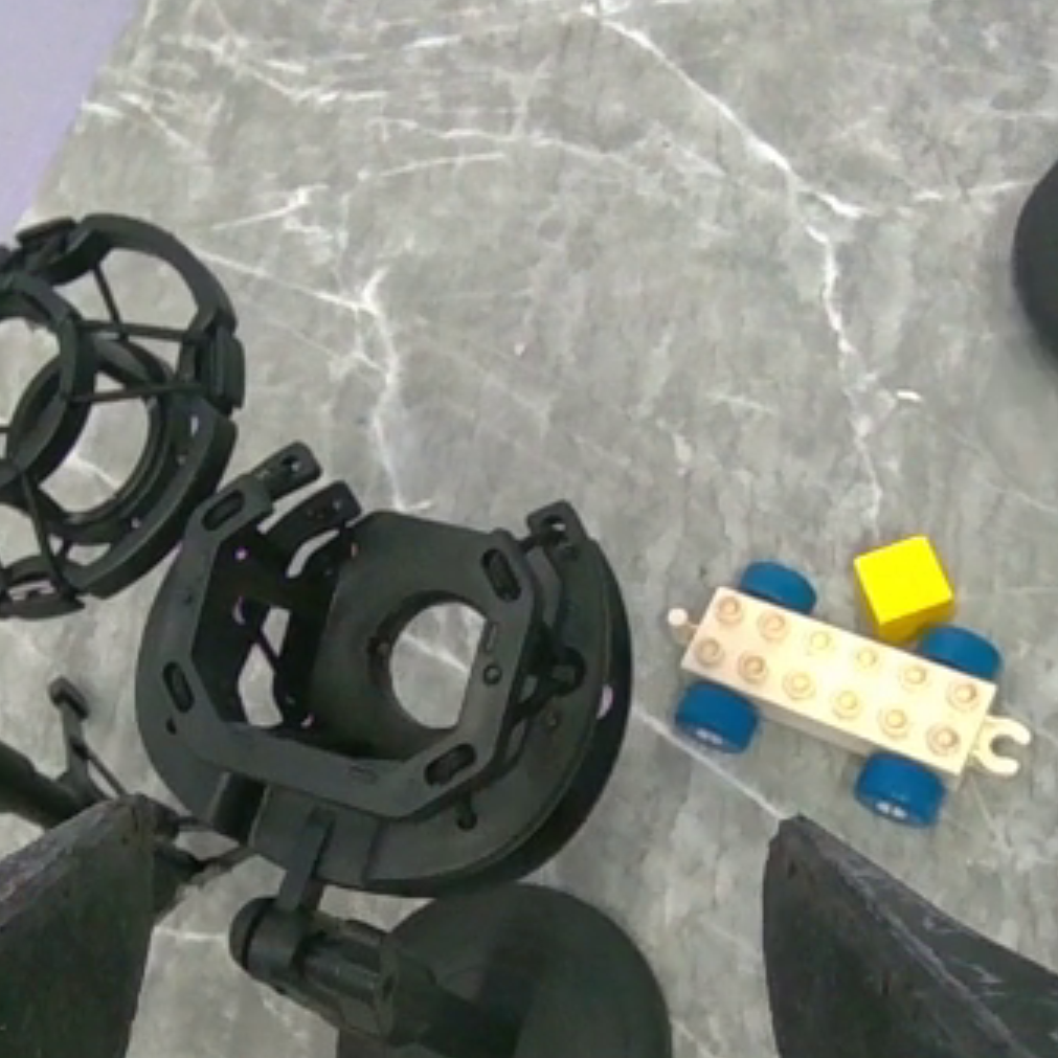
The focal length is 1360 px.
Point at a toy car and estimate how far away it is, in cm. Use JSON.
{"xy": [842, 682], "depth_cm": 43.4}
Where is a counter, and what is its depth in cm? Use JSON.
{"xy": [755, 233], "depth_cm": 54.0}
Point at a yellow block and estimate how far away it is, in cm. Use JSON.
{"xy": [902, 582], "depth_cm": 44.4}
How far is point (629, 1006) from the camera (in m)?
0.429
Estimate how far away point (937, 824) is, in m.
0.438
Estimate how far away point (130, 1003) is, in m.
0.141
